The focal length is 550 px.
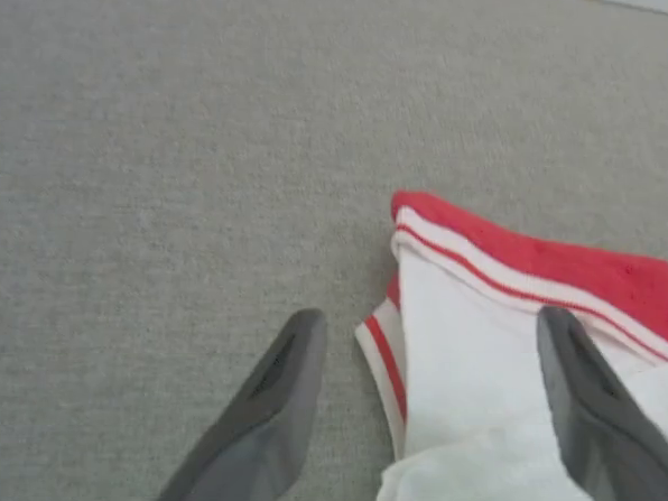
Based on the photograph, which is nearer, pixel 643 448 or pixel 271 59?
pixel 643 448

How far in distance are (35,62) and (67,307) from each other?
0.12 meters

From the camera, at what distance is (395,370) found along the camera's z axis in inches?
6.42

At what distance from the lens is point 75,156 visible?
8.08 inches

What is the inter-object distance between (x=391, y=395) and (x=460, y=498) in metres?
0.04

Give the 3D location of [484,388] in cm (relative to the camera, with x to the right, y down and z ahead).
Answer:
(4.4, 4.1, 15.4)

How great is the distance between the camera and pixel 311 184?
0.680ft

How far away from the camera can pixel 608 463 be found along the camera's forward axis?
0.07 m

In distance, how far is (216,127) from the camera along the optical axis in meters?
0.22

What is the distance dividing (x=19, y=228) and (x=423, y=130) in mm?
152

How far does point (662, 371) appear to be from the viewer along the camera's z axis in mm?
149

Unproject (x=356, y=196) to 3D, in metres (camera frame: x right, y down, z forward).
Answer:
(0.009, -0.020, 0.206)

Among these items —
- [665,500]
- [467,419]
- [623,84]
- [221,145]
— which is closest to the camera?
[665,500]

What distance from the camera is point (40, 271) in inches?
6.95

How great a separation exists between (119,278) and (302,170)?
0.07 m

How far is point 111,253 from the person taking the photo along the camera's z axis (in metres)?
0.18

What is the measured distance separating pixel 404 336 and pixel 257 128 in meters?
0.11

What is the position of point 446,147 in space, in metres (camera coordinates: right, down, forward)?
(0.048, -0.044, 0.229)

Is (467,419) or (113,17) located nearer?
(467,419)

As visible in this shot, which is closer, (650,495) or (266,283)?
(650,495)

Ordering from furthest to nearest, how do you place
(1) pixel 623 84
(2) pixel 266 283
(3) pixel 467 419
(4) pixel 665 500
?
(1) pixel 623 84
(2) pixel 266 283
(3) pixel 467 419
(4) pixel 665 500

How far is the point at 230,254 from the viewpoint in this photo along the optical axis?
18.6cm

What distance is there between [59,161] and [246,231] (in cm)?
6.9
